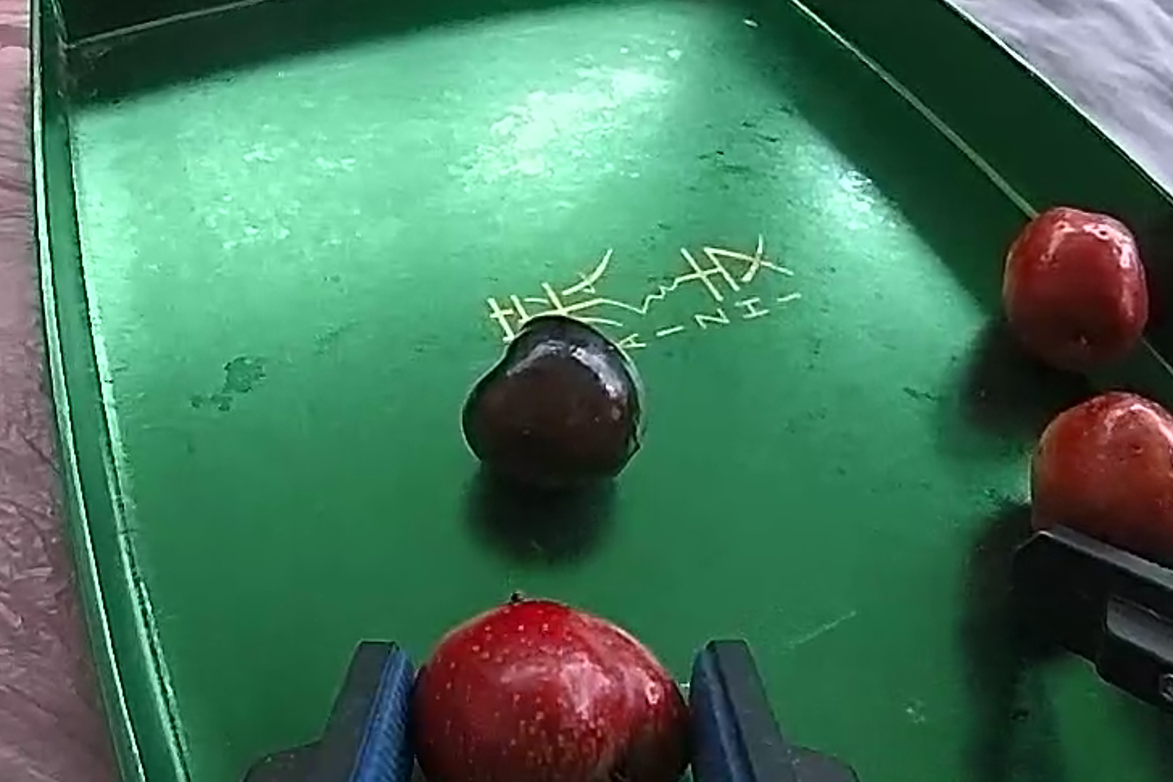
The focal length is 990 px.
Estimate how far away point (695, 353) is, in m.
0.183
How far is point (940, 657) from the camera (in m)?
0.147
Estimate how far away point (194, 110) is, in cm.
22.4
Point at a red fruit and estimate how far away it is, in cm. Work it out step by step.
Pixel: (550, 727)
Edge pixels: (428, 780), (665, 672)
Apparent size = √((665 - 428)² + (780 - 672)²) = 260 px
Actual size ≈ 3.1 cm
Depth = focal length × actual size / apparent size = 990 × 3.1 / 260 = 11.8 cm
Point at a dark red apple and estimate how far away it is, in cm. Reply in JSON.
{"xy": [1114, 466], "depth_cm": 14.2}
